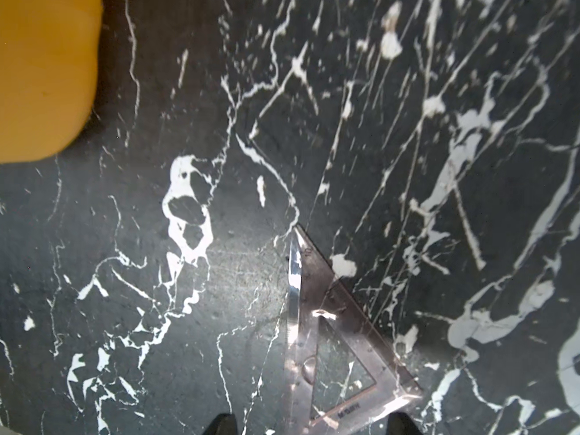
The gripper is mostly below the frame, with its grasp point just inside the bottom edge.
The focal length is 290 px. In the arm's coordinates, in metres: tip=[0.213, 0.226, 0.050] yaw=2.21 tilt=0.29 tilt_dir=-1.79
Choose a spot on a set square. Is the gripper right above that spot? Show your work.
Set square: at (299, 321)
Going straight down, the gripper lands at: (331, 359)
Offset right in the image ~ -0.014 m
Offset up in the image ~ 0.016 m
Image right, in the arm's axes = (cos(yaw), sin(yaw)) = (cos(2.21), sin(2.21)) = (-0.597, 0.803)
Image up, in the arm's axes = (-sin(yaw), cos(yaw)) = (-0.803, -0.597)
Move = offset right * image right + offset up * image up = -0.014 * (-0.597, 0.803) + 0.016 * (-0.803, -0.597) = (-0.004, -0.021) m
Target = tip + move = (0.213, 0.226) + (-0.004, -0.021) = (0.209, 0.205) m
Length of the move = sqrt((-0.004)**2 + (-0.021)**2) = 0.021 m
Lined up (within 0.02 m)? 0.021 >= 0.02, so no
